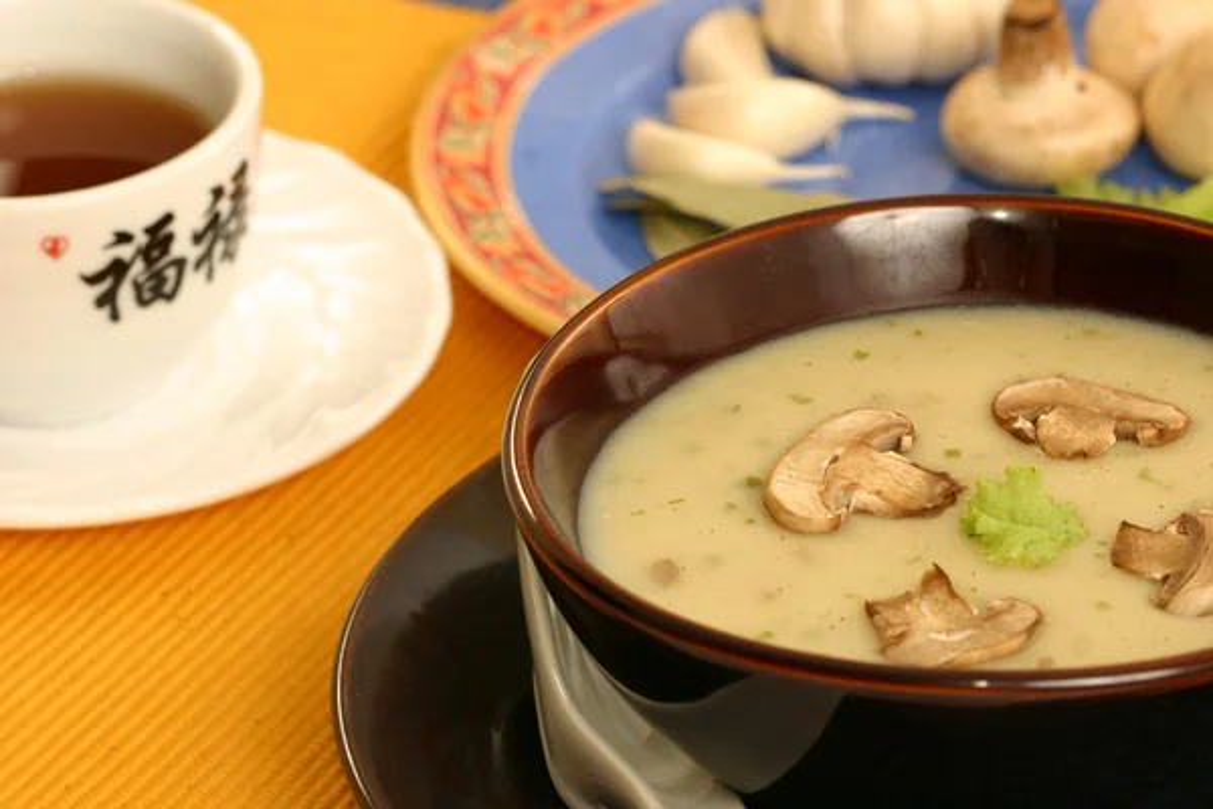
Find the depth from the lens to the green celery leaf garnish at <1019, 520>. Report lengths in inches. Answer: about 13.0 inches
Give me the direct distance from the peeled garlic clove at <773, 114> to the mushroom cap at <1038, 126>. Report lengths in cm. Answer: about 4.6 centimetres
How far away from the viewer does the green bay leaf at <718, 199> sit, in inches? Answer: about 18.1 inches
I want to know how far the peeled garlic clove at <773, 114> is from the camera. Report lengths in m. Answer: about 0.493 metres
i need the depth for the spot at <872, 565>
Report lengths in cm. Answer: about 33.3 centimetres
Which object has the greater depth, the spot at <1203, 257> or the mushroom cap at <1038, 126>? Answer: the mushroom cap at <1038, 126>
